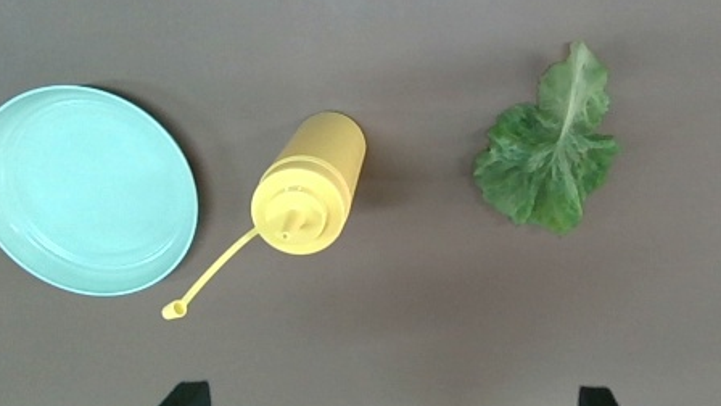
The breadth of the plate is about 19.7 cm.
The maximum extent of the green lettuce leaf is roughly 15.7 cm.
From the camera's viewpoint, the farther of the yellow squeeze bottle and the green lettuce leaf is the green lettuce leaf.
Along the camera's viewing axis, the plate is 56.8 cm out.
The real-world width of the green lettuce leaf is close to 10.6 cm.
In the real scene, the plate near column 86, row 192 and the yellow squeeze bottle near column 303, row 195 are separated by 29.4 cm, point to point.
